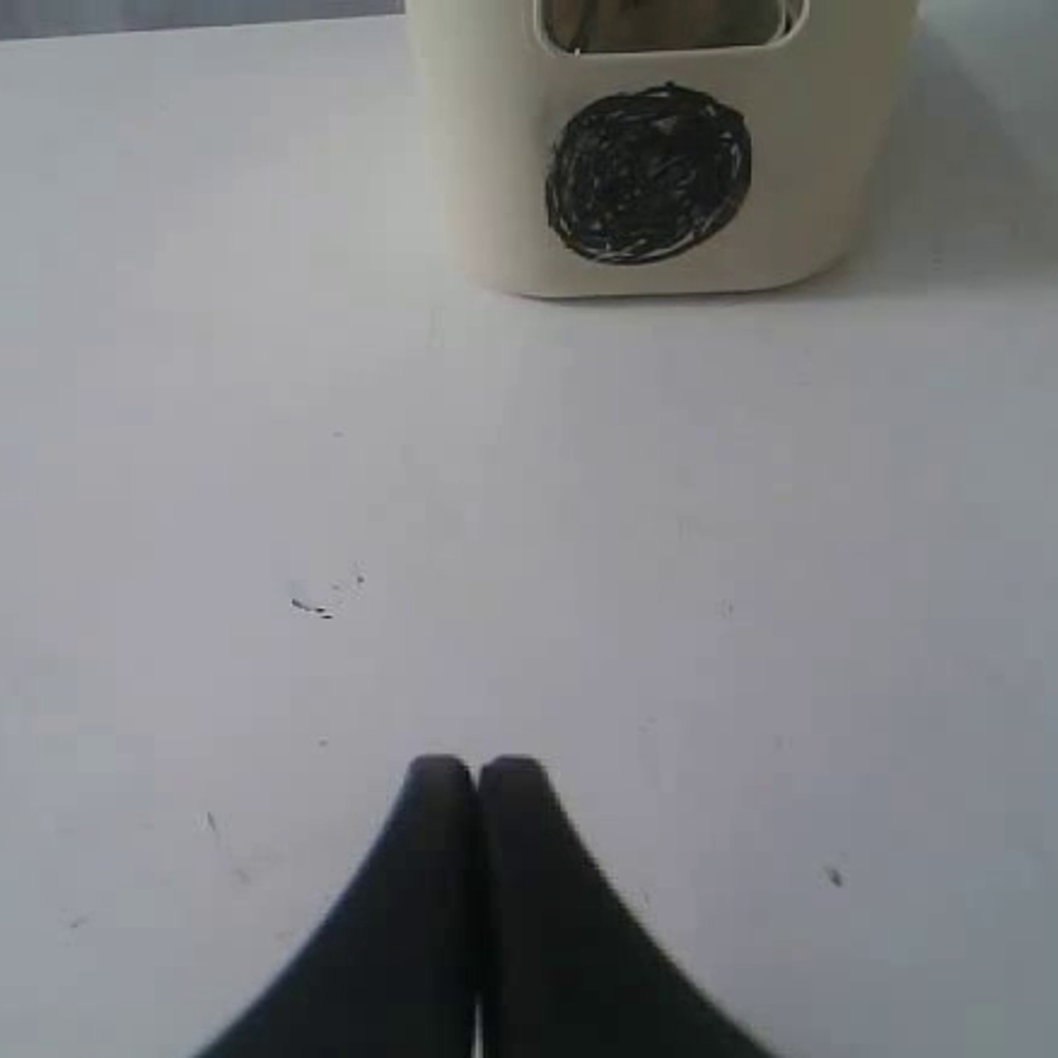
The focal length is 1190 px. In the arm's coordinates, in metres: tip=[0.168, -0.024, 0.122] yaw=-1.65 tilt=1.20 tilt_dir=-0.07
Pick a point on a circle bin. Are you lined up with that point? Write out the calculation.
Circle bin: at (658, 172)
Going straight down, the gripper lands: below the picture
Offset right in the picture ~ 0.059 m
Offset up in the picture ~ 0.273 m
Picture right, in the arm's axes = (cos(yaw), sin(yaw)) = (cos(-1.65), sin(-1.65)) = (-0.079, -0.997)
Picture up, in the arm's axes = (-sin(yaw), cos(yaw)) = (0.997, -0.079)
Move = offset right * picture right + offset up * picture up = 0.059 * (-0.079, -0.997) + 0.273 * (0.997, -0.079) = (0.268, -0.080) m
New position = tip + move = (0.168, -0.024) + (0.268, -0.080) = (0.436, -0.104) m
Distance to move = sqrt(0.268**2 + (-0.080)**2) = 0.280 m
Lined up (within 0.02 m)? 0.280 >= 0.02, so no
